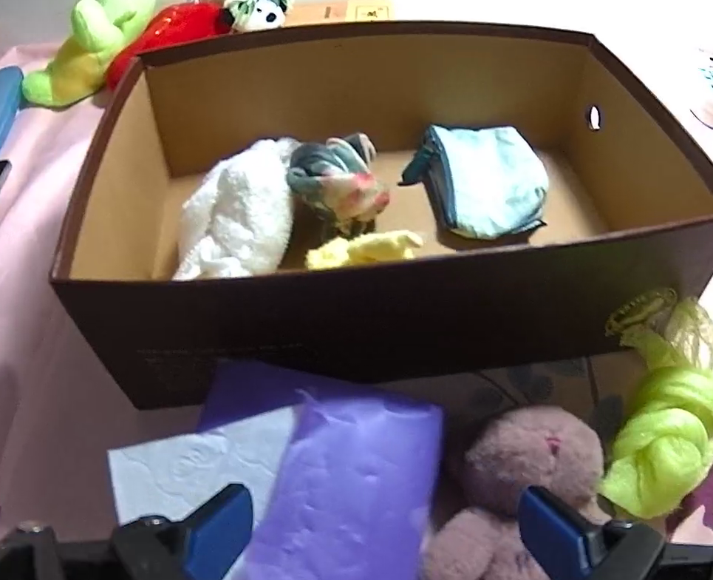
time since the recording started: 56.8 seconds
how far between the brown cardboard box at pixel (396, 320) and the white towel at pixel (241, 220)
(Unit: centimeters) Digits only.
12.5
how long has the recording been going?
it's been going for 56.8 seconds.
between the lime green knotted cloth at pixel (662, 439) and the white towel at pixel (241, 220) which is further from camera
white towel
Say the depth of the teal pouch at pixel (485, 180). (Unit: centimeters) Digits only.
37.1
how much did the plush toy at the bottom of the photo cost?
i can't tell what it cost from a photo.
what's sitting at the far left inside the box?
a white fluffy cloth
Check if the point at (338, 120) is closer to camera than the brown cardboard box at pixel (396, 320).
No
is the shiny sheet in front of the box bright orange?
no, the shiny sheet in front of the box is purple.
